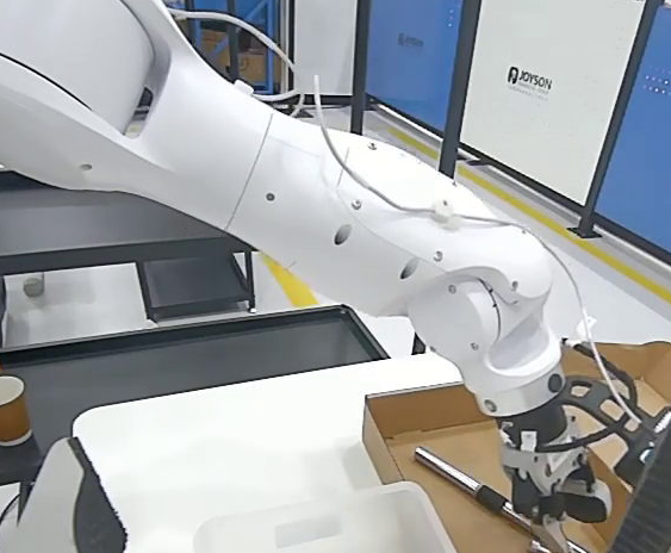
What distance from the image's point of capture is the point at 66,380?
95.0 cm

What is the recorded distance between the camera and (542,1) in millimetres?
2664

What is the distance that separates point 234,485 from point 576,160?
94.22 inches

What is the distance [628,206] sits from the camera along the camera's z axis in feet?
7.619

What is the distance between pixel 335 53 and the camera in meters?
3.802

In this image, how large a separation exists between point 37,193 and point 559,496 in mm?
764

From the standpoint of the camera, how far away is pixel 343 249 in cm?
37.8

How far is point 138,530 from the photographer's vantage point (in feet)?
1.765

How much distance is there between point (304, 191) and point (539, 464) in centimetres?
28.3

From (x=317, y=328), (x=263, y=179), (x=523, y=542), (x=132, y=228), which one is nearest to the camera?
(x=263, y=179)

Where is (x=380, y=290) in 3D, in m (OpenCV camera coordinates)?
(0.030, 0.012, 0.392)

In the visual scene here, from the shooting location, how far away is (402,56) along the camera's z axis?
3523 millimetres

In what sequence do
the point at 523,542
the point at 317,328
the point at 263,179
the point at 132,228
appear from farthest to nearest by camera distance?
the point at 317,328, the point at 132,228, the point at 523,542, the point at 263,179

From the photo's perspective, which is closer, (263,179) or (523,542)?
(263,179)

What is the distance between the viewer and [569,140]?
257.0 cm

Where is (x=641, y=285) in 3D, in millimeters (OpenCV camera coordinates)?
(1161, 35, 2102)

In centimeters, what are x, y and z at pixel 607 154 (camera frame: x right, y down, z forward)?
(113.4, -50.6, 240.0)

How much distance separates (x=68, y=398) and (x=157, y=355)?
0.157 m

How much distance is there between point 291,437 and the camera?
0.644 meters

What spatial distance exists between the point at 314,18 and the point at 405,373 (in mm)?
3340

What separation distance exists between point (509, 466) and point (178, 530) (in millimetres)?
315

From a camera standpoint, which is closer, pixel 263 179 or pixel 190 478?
pixel 263 179

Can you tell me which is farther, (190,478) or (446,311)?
(190,478)
